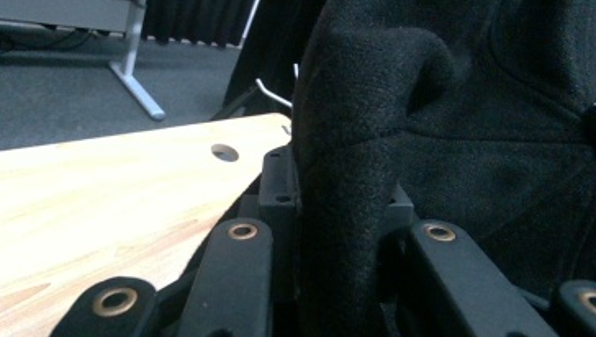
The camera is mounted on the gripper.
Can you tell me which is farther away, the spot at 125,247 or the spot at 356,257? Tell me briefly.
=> It would be the spot at 125,247.
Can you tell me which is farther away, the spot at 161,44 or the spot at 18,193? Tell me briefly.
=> It would be the spot at 161,44.
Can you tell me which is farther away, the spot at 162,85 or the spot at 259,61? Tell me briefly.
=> It would be the spot at 162,85.
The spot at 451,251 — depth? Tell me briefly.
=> Close to 6.9 cm.
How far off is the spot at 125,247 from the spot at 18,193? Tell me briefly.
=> It's about 12.9 cm.
